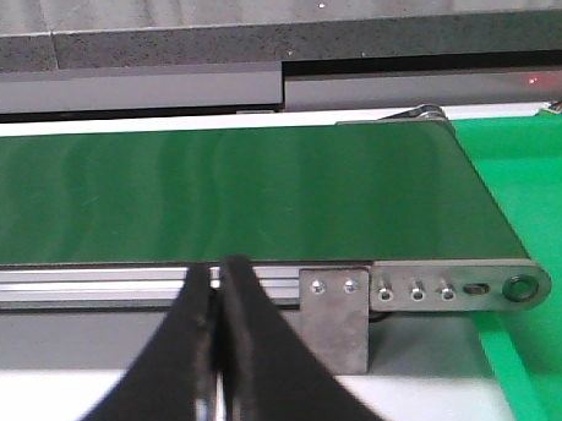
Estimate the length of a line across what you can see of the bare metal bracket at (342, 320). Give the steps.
True span ≈ 3.3 cm
Edges: (301, 320), (367, 320)
Span in the image = 367 − 301 = 66 px
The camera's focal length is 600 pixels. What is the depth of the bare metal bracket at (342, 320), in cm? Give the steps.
Distance = focal length × true span / span in the image = 600 × 3.3 / 66 = 30.0 cm
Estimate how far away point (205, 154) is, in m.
0.399
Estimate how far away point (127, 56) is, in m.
0.589
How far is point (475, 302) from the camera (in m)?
0.289
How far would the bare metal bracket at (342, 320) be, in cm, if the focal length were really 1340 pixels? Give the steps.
Distance = focal length × true span / span in the image = 1340 × 3.3 / 66 = 67.0 cm
